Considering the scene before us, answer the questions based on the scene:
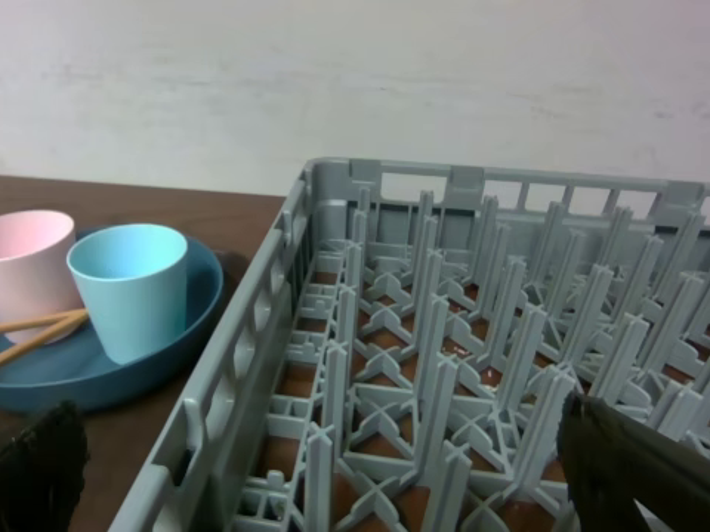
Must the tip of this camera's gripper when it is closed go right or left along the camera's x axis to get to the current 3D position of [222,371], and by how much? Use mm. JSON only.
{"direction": "left", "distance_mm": 52}

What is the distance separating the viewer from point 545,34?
0.520 m

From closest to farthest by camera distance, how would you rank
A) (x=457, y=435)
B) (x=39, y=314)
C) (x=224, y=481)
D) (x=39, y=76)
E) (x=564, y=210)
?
(x=224, y=481), (x=457, y=435), (x=39, y=314), (x=564, y=210), (x=39, y=76)

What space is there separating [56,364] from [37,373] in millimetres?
13

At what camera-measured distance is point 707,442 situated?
0.303 m

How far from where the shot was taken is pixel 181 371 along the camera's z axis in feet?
1.077

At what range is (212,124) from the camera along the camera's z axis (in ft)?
1.921

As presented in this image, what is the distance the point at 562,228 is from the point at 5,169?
0.717 m

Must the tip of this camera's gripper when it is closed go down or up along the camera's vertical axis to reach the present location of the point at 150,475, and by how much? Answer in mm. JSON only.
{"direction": "down", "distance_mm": 37}

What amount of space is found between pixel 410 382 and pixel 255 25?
42.6 cm

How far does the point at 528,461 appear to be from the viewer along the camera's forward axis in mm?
259

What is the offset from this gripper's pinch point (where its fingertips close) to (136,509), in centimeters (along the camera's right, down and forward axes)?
(-6.2, 4.4, 5.4)

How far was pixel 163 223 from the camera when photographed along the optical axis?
540mm

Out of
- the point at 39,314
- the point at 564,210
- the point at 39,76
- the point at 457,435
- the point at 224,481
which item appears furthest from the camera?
the point at 39,76

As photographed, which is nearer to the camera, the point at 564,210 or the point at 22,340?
the point at 22,340

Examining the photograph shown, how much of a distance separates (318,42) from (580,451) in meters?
0.530

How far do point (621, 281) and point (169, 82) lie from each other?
527 millimetres

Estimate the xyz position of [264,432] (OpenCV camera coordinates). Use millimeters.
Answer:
(-55, 99, 283)

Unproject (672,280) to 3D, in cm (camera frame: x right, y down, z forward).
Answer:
(27.6, 1.2, 44.3)

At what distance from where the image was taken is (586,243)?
0.441 metres

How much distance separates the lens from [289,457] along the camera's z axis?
0.280 metres

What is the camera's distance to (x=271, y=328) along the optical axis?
11.79 inches

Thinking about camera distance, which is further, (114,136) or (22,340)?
(114,136)

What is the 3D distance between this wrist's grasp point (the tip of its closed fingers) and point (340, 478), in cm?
18.8

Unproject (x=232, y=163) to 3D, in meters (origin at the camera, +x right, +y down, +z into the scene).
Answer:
(-0.159, -0.133, 0.610)

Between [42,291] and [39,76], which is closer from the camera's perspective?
[42,291]

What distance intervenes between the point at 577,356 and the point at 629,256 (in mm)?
133
